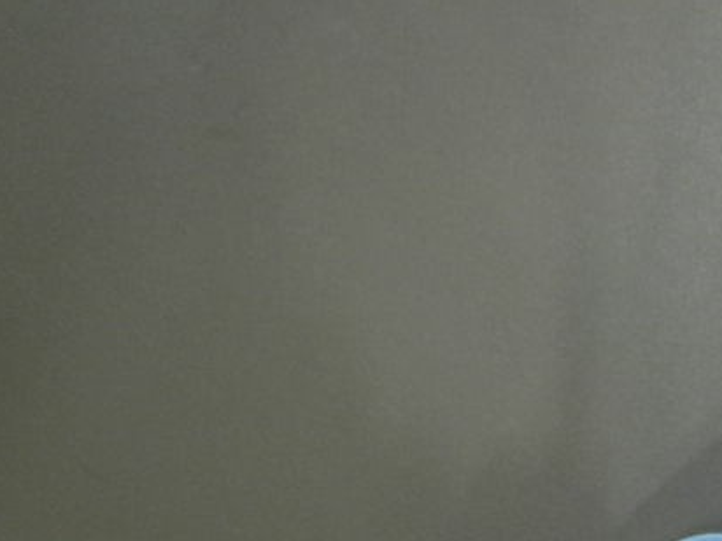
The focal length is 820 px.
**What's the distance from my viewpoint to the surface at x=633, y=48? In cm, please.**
about 17 cm

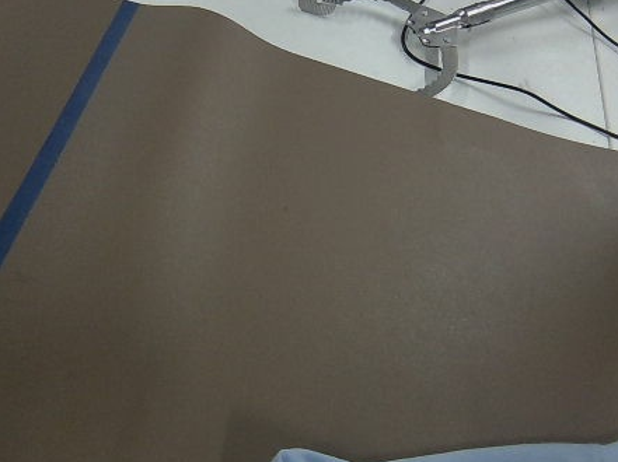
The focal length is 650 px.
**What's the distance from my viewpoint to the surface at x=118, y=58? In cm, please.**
about 36 cm

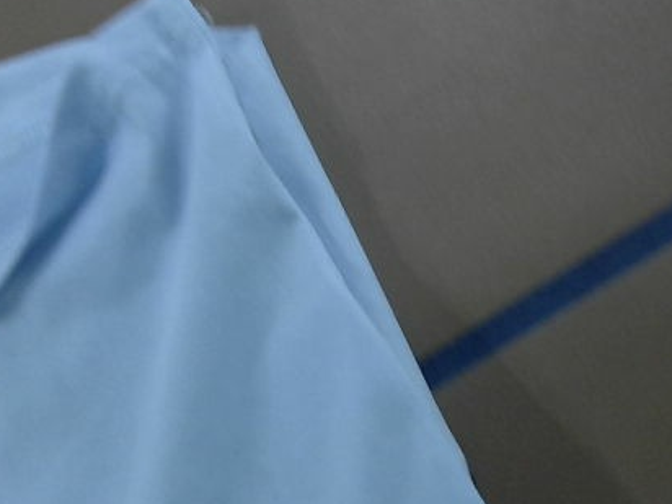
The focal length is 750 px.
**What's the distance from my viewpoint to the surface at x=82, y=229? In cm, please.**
about 27 cm

